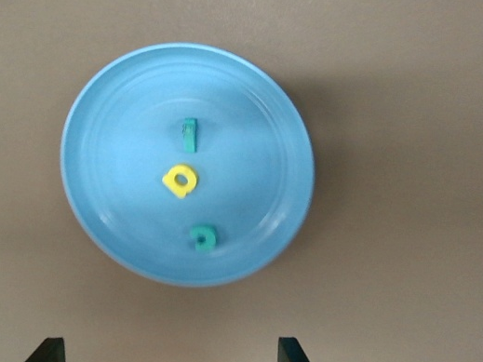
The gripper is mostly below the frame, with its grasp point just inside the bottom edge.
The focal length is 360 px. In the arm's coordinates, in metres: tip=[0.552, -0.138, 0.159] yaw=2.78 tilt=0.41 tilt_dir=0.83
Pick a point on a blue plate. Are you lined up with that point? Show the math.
Blue plate: pixel (251, 162)
Where the gripper would land: (211, 199)
Error right in the picture ~ 0.032 m
Error up in the picture ~ 0.034 m
Picture right, in the arm's axes = (cos(yaw), sin(yaw)) = (cos(2.78), sin(2.78)) = (-0.935, 0.354)
Picture up, in the arm's axes = (-sin(yaw), cos(yaw)) = (-0.354, -0.935)
Move = error right * picture right + error up * picture up = 0.032 * (-0.935, 0.354) + 0.034 * (-0.354, -0.935) = (-0.042, -0.020) m
Target = tip + move = (0.552, -0.138) + (-0.042, -0.020) = (0.510, -0.158) m
Length of the move = sqrt((-0.042)**2 + (-0.020)**2) = 0.047 m
Lined up (within 0.02 m)? 0.047 >= 0.02, so no
